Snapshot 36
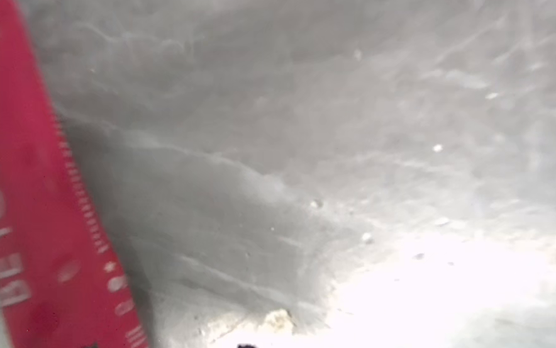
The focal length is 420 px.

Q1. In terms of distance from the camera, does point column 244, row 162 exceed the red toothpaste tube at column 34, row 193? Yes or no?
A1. yes

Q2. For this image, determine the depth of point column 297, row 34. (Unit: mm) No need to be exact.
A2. 125 millimeters

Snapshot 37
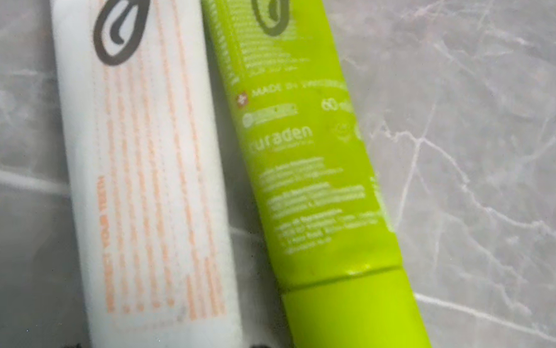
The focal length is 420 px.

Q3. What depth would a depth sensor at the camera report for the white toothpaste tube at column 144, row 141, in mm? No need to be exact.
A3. 89 millimeters

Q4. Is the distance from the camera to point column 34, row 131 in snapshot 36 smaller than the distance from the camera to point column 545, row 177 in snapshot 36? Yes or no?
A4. yes

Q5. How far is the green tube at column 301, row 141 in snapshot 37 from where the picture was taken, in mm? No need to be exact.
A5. 103 millimeters

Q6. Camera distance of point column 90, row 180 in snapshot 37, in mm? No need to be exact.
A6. 85 millimeters

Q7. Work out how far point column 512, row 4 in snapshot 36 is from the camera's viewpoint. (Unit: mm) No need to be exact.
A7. 128 millimeters

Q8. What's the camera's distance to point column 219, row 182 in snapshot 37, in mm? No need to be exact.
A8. 95 millimeters

